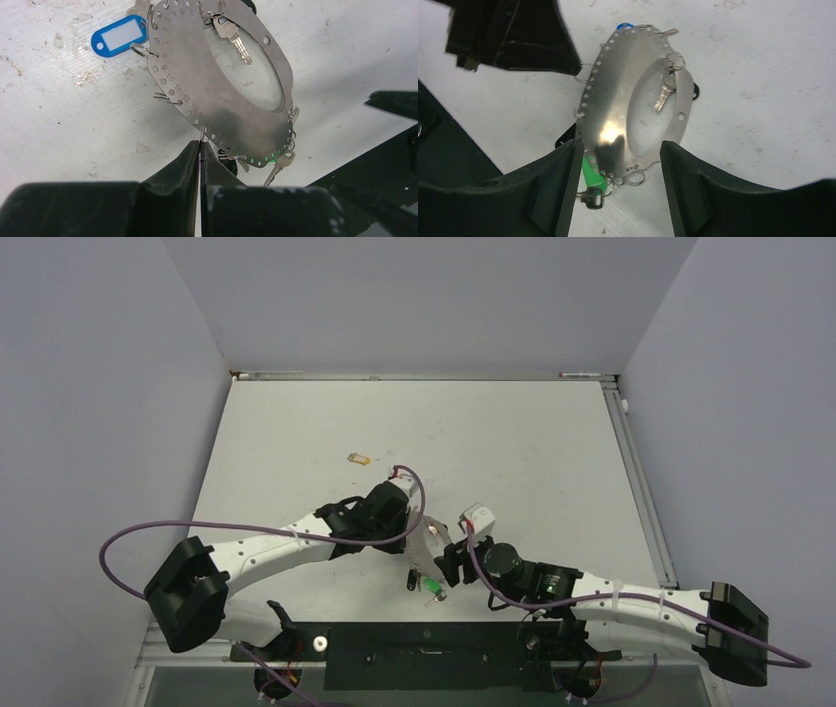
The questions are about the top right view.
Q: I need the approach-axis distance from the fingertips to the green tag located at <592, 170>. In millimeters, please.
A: Counting only the direction the gripper points, the green tag located at <592, 170> is ahead of the jaw tips by 25 millimeters.
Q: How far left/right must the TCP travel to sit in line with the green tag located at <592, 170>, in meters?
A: Seen from the wrist camera, the green tag located at <592, 170> is offset from the fingertips by 0.034 meters left.
